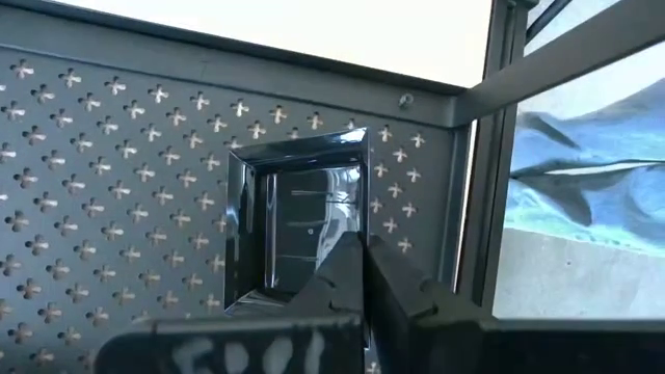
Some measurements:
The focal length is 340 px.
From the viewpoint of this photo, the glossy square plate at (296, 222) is 128 millimetres away.
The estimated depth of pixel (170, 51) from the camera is 135 millimetres.
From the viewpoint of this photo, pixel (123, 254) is 130 millimetres away.
